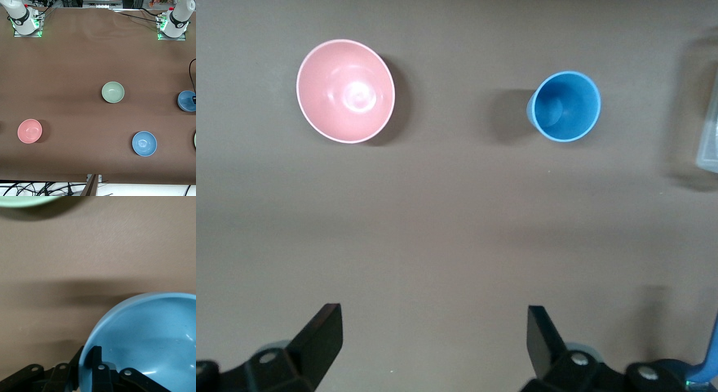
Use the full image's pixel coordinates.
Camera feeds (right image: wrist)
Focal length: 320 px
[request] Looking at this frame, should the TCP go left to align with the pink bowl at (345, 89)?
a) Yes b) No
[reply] a) Yes
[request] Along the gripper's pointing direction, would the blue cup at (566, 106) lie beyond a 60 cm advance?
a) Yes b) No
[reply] b) No
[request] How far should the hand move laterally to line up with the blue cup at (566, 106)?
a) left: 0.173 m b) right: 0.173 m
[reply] b) right: 0.173 m
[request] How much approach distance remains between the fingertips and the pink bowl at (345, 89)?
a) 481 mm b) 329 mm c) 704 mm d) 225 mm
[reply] b) 329 mm
